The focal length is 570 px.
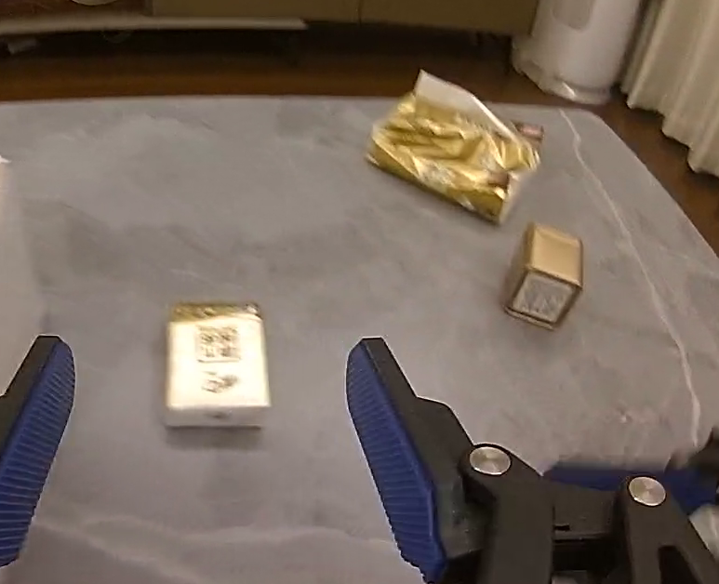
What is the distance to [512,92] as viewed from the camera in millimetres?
1704

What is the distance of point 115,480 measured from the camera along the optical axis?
0.268 meters

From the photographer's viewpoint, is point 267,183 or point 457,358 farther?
point 267,183

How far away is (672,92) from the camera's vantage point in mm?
1681

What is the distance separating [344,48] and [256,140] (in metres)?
1.343

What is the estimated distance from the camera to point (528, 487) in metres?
0.084

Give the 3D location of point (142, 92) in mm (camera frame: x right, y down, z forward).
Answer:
(-555, -519, 1348)

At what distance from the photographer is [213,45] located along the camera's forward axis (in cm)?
156.9

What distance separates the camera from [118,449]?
0.280 meters

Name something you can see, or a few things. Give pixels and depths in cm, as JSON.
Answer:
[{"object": "flat white-and-gold rectangular packet", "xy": [217, 376], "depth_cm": 29.8}, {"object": "grey marbled table", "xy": [302, 544], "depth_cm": 27.1}]

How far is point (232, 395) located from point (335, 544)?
0.096m

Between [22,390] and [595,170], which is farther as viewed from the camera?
[595,170]

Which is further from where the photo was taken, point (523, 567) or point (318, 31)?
point (318, 31)

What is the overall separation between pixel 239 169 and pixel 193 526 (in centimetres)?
30.0

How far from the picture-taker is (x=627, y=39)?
1.674 metres

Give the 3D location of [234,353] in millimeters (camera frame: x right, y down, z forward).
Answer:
(-67, 35, 309)

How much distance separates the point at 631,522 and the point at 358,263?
1.127ft

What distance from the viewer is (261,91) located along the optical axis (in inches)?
56.48
